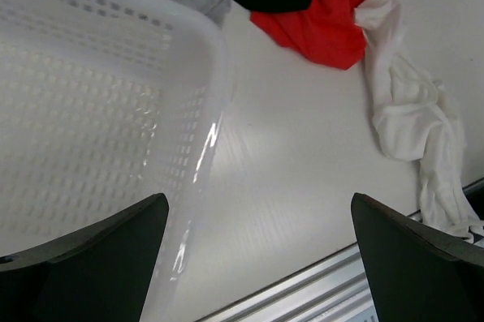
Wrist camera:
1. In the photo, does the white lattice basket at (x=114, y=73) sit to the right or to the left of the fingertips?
left
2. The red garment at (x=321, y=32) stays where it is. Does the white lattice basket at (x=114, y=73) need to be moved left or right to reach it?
right
